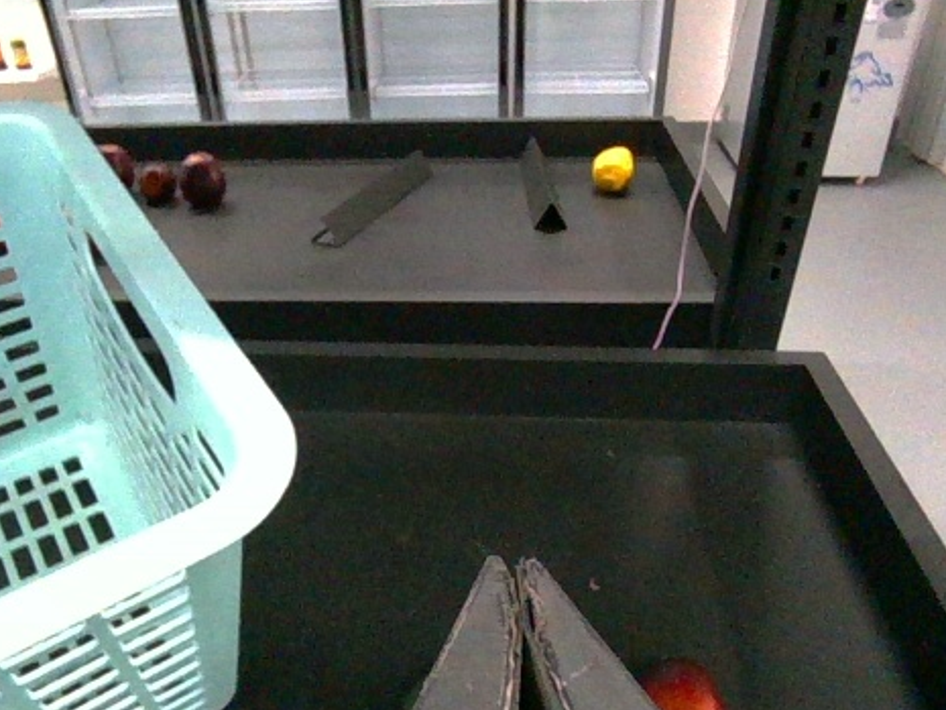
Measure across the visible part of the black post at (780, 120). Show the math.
Actual size: about 6.9 cm
Edge pixels: (750, 113), (830, 134)
Size in the image = sqrt((830 - 750)^2 + (134 - 113)^2) = 83 px
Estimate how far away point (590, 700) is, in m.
0.073
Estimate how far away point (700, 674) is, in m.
0.508
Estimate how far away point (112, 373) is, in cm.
39.5
